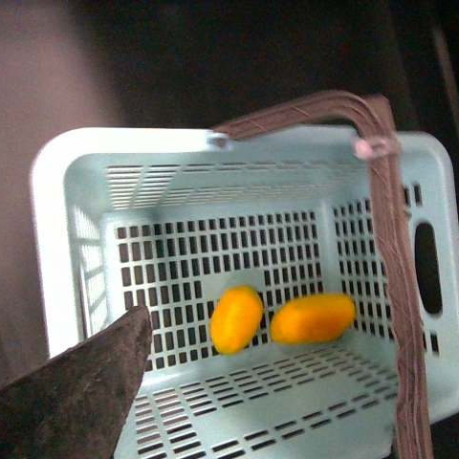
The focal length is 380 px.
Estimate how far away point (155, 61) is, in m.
0.457
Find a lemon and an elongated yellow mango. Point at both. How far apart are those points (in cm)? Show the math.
Lemon: at (238, 313), depth ≈ 44.0 cm
Elongated yellow mango: at (318, 317), depth ≈ 48.6 cm
Difference across the image ≈ 10.0 cm
Depth difference = 48.6 − 44.0 = 4.6 cm
Total distance = √(difference across the image² + depth difference²) = √(10.0² + 4.6²) = 11.0 cm
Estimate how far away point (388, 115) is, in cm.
23.3
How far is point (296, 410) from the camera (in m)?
0.378
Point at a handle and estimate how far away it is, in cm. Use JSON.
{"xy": [369, 115], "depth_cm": 23.1}
